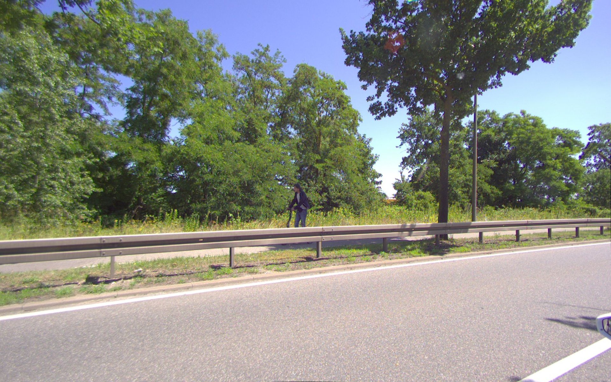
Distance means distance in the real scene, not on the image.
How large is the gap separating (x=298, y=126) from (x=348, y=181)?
6.17 meters

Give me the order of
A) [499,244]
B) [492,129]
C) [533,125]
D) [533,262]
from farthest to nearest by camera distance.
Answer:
[492,129], [533,125], [499,244], [533,262]

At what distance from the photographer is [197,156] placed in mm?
15302

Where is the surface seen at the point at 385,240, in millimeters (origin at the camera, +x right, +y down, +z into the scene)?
(2409, 1408, 9674)

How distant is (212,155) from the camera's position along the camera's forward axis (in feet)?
50.8

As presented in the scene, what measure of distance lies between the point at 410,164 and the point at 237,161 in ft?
70.7

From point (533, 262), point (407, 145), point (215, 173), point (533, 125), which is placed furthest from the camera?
point (533, 125)

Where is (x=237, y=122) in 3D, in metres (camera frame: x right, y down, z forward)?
(-3.94, -3.86, 17.63)

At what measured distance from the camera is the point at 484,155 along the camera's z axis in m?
33.6

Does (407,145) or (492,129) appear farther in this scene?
(492,129)

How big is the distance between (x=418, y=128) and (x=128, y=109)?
2395 cm

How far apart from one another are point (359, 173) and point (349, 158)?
7295mm

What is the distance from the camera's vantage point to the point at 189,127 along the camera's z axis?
16077 mm

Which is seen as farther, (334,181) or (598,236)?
(334,181)

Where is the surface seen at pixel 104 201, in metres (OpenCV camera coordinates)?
(-10.97, 0.45, 16.94)

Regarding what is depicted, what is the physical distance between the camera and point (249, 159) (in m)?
15.7

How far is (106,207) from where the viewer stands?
64.4 ft

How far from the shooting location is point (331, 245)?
339 inches

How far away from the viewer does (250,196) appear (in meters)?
17.0

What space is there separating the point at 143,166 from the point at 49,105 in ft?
18.4

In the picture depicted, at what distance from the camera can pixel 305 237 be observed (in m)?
6.58

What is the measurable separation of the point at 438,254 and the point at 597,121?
55990 millimetres
